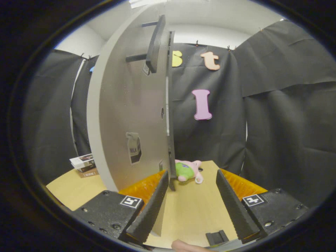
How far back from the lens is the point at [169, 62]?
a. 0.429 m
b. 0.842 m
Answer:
a.
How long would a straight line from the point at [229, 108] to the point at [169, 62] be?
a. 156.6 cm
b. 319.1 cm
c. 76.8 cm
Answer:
c.
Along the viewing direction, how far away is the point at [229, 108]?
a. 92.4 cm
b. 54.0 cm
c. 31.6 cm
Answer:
a.
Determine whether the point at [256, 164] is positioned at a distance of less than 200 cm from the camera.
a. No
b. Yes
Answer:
b.
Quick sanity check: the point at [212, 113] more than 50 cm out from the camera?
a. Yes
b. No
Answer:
a.
